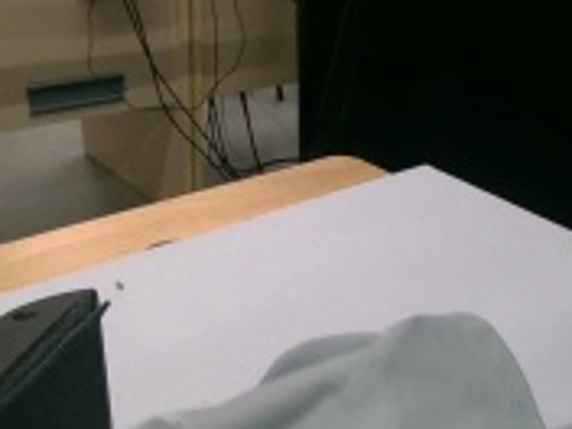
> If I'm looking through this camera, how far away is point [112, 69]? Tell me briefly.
About 154.6 cm.
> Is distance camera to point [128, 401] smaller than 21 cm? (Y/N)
N
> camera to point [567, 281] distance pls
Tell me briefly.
Roughly 46.5 cm from the viewpoint.
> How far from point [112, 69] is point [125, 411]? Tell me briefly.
I'd say 130.3 cm.
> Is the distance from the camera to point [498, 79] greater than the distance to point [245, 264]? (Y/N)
Y
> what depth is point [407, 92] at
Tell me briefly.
Close to 128.1 cm.
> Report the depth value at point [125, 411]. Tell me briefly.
It's about 33.8 cm away.
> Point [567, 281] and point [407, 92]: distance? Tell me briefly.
roughly 85.7 cm
